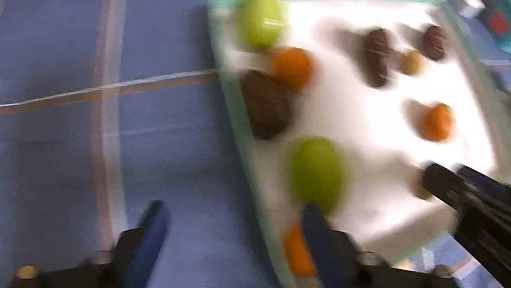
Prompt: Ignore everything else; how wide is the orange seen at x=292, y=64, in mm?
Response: Around 30 mm.

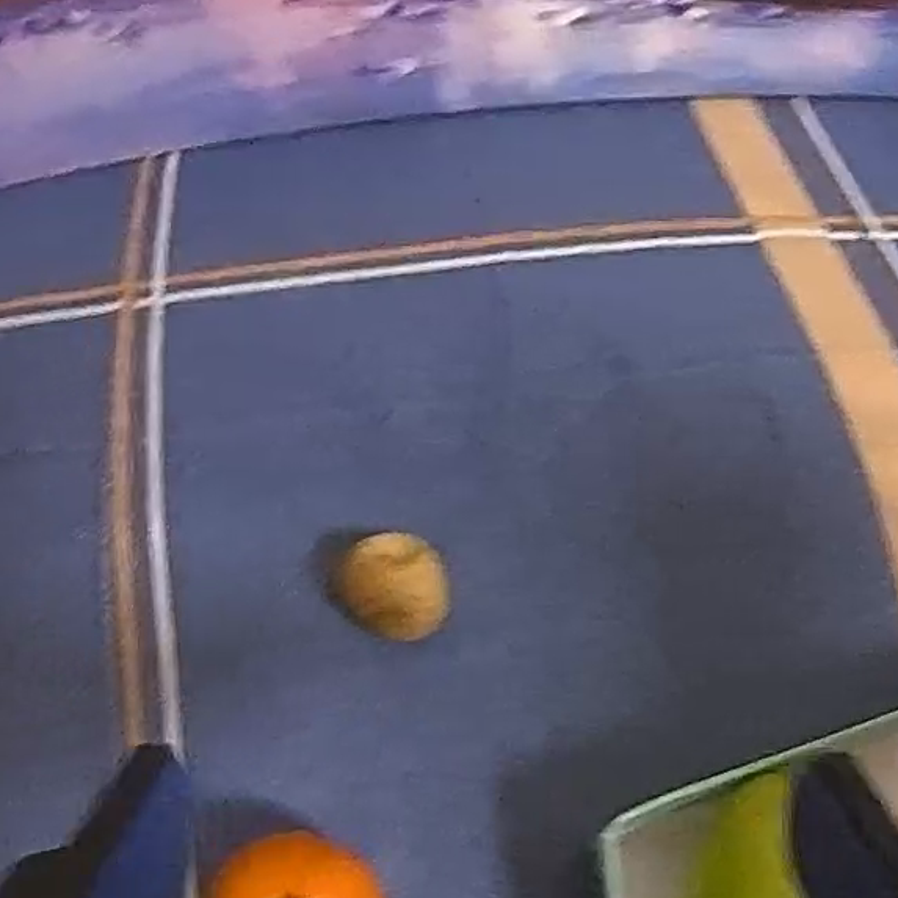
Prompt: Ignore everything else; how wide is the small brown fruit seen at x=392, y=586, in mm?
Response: Around 26 mm.

